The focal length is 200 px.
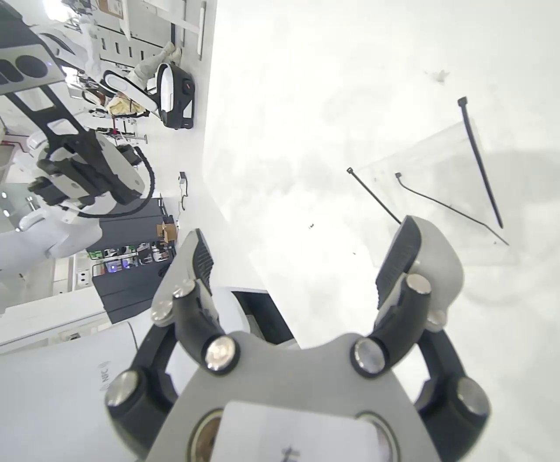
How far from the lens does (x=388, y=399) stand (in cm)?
5.2

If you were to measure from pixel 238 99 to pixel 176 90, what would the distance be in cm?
263.0

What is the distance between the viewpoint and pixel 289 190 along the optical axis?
12.50 inches

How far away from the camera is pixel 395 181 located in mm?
194

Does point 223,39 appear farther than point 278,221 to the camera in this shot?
Yes

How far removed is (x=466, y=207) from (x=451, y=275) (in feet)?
0.372

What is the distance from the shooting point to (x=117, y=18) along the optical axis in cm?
205.9

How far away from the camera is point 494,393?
15.6 cm

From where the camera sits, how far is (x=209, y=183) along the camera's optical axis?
1.924ft

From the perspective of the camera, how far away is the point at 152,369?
0.066 m

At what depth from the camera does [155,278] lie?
4.082 meters

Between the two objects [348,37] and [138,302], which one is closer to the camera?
[348,37]

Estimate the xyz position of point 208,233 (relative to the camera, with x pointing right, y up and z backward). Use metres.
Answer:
(-1.292, -0.259, -2.854)

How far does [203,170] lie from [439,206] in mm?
628

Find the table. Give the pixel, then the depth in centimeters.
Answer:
(306, 87), 26.6 centimeters

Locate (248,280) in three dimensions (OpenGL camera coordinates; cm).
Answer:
(-52.6, -69.9, -212.5)

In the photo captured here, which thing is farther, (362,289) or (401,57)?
(362,289)

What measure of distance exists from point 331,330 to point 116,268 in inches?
201.03
